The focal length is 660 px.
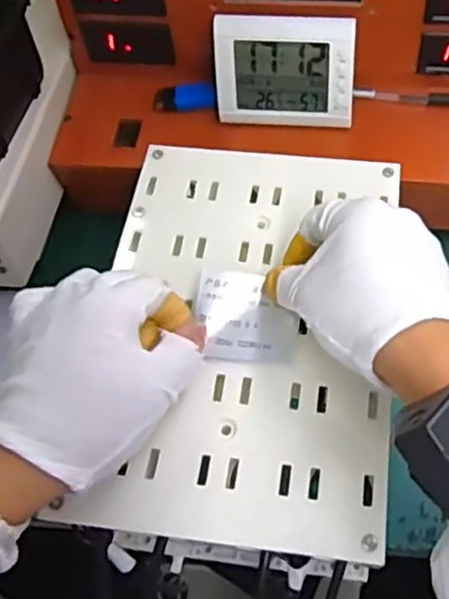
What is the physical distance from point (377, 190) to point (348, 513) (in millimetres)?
194

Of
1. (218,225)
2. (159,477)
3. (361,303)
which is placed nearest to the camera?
(361,303)

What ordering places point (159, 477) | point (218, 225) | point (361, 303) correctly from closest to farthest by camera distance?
point (361, 303) < point (159, 477) < point (218, 225)

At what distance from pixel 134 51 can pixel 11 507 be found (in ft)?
1.306

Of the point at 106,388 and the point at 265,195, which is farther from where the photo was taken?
the point at 265,195

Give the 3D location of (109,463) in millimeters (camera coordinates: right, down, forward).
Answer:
(-51, 72, 329)

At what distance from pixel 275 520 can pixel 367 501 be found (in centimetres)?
4.7

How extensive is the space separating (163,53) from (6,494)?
1.282 feet

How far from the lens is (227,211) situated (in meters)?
0.431

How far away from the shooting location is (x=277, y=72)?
0.507 metres

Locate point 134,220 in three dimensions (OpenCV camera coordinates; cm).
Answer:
(-5.8, -5.3, 43.7)

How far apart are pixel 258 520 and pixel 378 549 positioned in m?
0.060

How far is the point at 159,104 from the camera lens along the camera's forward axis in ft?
1.847

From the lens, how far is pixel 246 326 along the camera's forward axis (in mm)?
389

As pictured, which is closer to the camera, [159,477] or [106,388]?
[106,388]

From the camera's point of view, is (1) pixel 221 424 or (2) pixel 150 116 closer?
(1) pixel 221 424

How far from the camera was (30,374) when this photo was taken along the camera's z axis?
332 millimetres

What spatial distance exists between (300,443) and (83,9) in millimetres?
397

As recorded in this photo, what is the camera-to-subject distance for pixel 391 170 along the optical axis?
425 mm

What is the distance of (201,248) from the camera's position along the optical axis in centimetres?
42.1

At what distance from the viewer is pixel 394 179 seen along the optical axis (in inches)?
16.69

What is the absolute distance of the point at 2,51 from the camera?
0.487 meters

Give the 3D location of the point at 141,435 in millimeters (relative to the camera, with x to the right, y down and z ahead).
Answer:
(-38, 62, 337)
